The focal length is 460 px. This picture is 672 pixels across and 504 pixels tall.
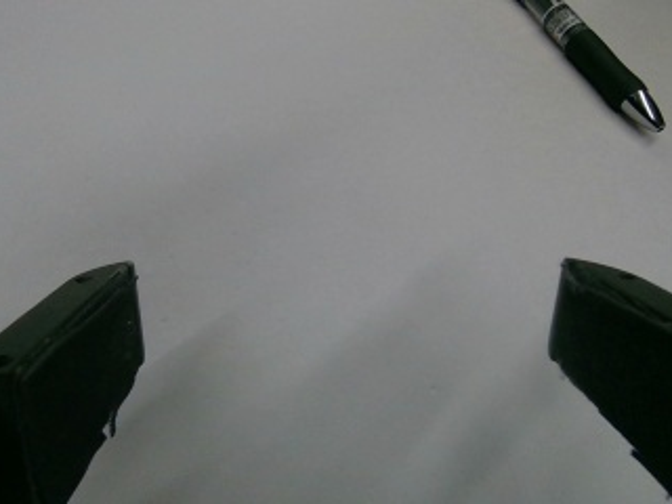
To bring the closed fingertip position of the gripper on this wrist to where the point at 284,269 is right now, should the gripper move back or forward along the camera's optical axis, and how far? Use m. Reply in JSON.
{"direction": "forward", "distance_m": 0.019}

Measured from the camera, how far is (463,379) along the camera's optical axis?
0.400ft

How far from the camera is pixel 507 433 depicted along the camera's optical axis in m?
0.116

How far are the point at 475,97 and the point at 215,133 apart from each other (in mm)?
102

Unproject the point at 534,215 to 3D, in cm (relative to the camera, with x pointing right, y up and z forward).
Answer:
(6.5, 1.2, 15.5)

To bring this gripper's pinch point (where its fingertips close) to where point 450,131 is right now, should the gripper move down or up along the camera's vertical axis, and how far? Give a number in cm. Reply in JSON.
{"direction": "up", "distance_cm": 5.2}

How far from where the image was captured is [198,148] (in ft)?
0.506

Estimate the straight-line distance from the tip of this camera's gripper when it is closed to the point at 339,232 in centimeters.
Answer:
3.1

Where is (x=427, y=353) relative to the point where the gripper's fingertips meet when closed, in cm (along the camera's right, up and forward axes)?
(2.4, -2.0, 1.1)

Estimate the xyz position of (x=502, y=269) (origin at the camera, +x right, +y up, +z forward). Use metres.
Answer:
(0.050, -0.005, 0.142)

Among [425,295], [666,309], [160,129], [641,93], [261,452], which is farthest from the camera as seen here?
[641,93]

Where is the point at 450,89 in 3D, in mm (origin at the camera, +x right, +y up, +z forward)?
(45, 65, 185)

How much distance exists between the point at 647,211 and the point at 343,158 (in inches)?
4.10

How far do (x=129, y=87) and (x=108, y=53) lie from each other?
0.077ft

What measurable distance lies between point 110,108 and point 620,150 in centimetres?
18.8

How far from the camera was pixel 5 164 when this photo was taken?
0.141 metres

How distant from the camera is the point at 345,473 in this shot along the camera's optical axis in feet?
0.349

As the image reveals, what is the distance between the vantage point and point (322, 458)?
10.7cm

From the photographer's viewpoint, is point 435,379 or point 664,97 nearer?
point 435,379

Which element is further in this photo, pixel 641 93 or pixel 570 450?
pixel 641 93

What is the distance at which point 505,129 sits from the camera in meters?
0.176

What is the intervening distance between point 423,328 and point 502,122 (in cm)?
9.4

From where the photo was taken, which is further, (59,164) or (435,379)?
(59,164)

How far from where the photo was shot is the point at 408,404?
11.7 cm

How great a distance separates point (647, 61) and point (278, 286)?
19.6 cm

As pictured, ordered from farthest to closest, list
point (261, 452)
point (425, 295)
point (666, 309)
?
1. point (425, 295)
2. point (261, 452)
3. point (666, 309)

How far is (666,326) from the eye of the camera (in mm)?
71
